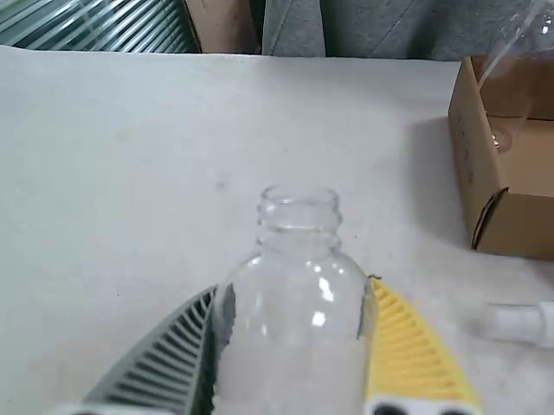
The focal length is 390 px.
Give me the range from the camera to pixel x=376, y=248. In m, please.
0.260
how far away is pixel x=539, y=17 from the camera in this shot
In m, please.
0.259
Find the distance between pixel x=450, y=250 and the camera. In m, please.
0.254
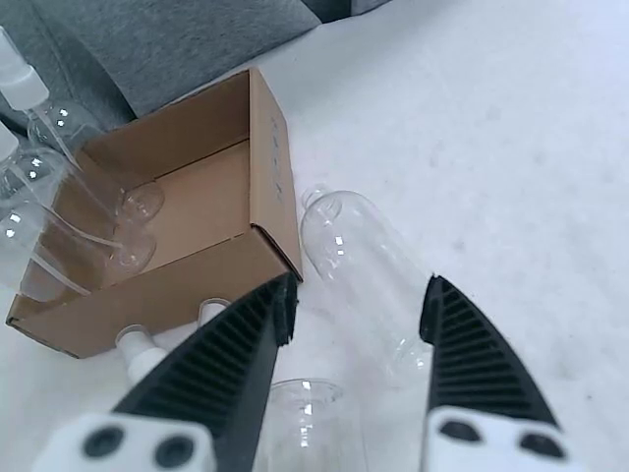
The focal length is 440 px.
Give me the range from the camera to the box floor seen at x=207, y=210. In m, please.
0.326
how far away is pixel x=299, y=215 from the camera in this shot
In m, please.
0.282
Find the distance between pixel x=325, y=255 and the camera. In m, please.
0.253
